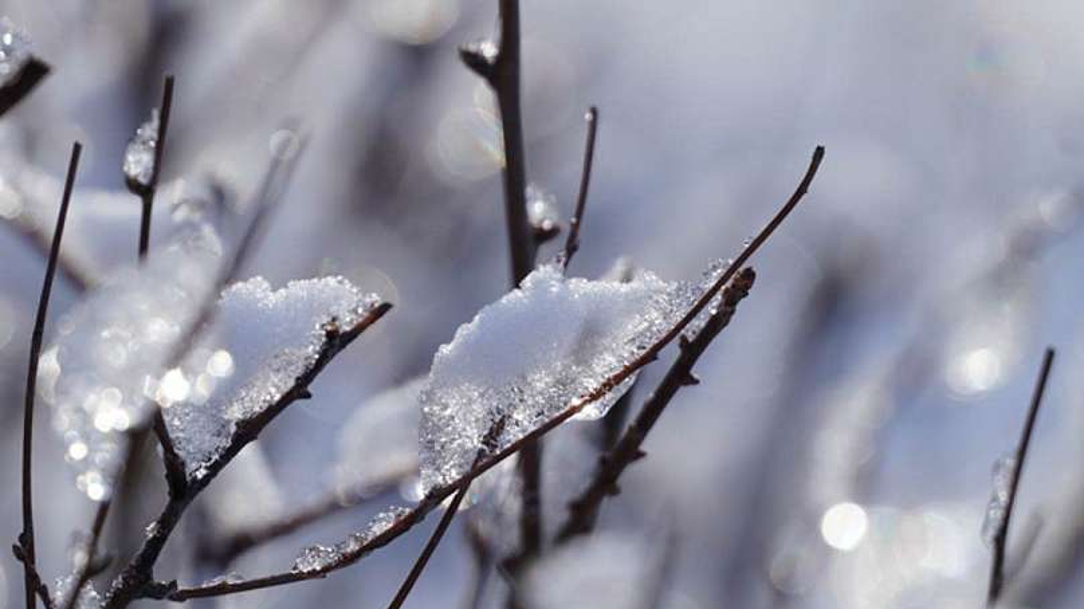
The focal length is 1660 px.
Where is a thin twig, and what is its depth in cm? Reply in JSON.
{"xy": [538, 431], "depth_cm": 25.1}
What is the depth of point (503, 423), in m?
0.265
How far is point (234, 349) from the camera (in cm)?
27.2
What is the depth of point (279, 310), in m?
0.276
